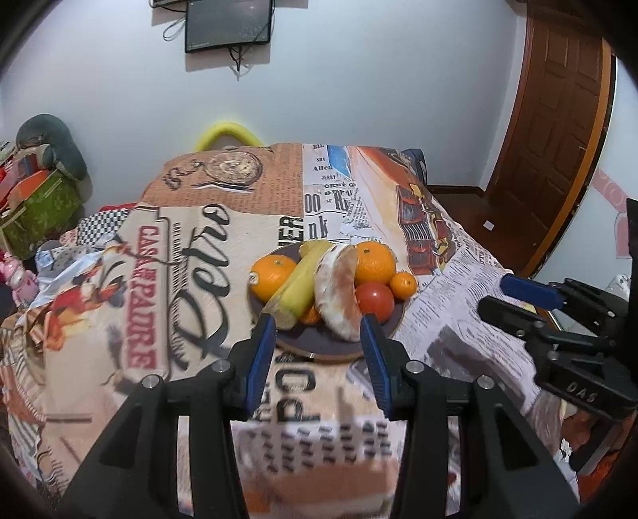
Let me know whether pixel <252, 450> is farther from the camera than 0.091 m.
yes
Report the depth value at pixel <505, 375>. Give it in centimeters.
Its depth is about 21.9 cm.
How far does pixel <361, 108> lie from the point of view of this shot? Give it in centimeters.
Its depth is about 117.6 cm.
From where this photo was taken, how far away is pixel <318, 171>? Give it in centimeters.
Its depth is about 52.4 cm.
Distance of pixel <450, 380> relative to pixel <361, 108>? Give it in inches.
About 56.0 in apart.
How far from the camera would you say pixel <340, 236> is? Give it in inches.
Roughly 15.3 in.
